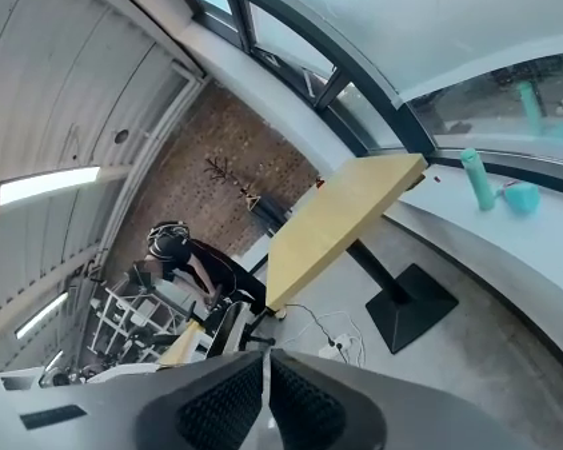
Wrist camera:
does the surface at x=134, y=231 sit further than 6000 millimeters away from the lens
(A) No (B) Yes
(A)

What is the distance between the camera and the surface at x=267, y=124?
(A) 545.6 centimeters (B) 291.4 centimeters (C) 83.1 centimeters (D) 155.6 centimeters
(B)

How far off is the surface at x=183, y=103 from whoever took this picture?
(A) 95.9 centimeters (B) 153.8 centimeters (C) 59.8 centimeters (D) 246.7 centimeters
(D)

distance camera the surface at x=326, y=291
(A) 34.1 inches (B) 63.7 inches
(B)

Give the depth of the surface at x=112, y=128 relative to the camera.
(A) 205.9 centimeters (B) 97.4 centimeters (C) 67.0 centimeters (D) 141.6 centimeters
(A)

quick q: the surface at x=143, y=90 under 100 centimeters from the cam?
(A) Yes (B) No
(B)

